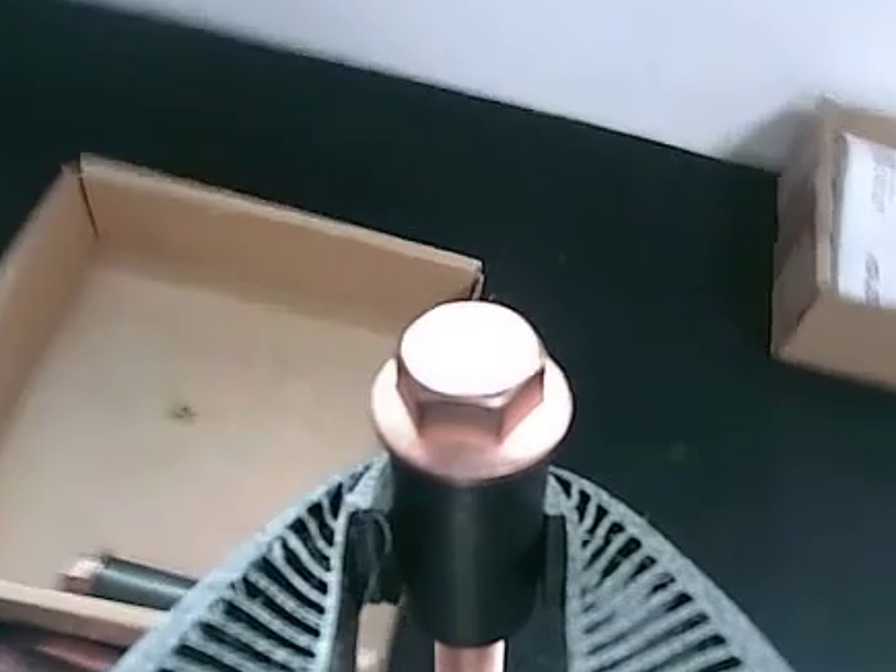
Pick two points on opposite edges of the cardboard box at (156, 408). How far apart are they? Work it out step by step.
Real size ~ 16.0 cm
Edges: (25, 621), (280, 209)
Size in the image = sqrt((280 - 25)**2 + (621 - 209)**2) = 485 px
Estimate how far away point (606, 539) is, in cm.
11.2
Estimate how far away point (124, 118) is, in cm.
43.2
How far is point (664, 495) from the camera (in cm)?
34.9
